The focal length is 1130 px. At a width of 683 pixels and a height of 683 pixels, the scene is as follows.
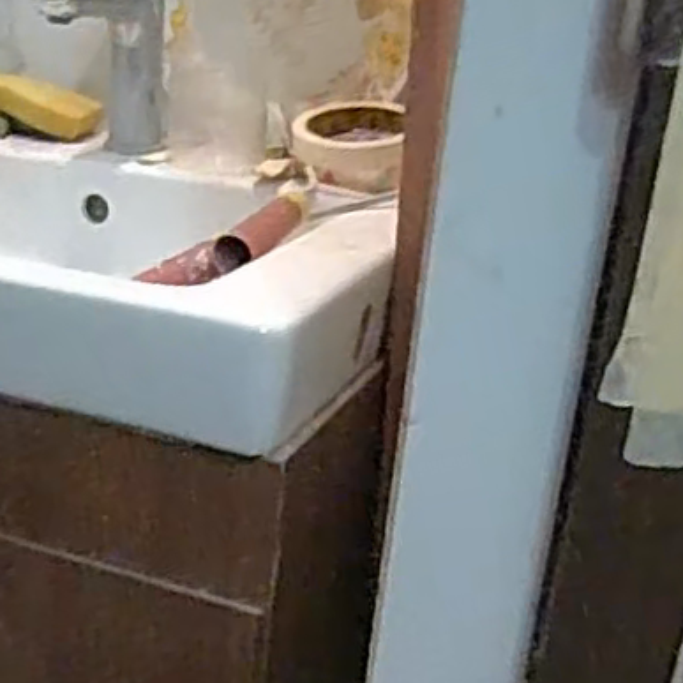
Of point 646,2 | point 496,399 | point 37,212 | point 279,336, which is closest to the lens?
point 646,2

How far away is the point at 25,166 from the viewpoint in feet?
2.927

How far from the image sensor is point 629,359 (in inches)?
12.70

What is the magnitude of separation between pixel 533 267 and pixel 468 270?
0.062 feet

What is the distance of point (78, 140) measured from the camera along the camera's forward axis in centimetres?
95.9

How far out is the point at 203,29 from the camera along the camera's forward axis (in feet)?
3.083

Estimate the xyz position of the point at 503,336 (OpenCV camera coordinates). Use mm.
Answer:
(48, -1, 350)

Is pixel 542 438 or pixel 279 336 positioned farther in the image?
pixel 279 336

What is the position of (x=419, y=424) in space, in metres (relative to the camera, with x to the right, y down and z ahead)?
(0.024, 0.027, 0.364)

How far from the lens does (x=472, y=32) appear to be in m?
0.331

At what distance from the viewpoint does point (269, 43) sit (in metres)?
0.936

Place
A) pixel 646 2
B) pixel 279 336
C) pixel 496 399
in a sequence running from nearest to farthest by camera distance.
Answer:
pixel 646 2 → pixel 496 399 → pixel 279 336

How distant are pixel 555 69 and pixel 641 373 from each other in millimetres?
88

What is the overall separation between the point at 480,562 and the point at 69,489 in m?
0.321

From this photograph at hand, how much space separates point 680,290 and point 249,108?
0.641m

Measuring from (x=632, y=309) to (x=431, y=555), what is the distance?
0.109 meters

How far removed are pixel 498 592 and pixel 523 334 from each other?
0.287ft

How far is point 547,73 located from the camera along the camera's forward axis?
0.328m

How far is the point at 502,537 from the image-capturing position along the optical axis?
36.8cm

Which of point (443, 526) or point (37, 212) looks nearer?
point (443, 526)

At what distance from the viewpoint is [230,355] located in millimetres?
535

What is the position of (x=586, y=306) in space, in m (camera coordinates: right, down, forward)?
(0.070, -0.010, 0.341)

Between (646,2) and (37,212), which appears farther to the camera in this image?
(37,212)
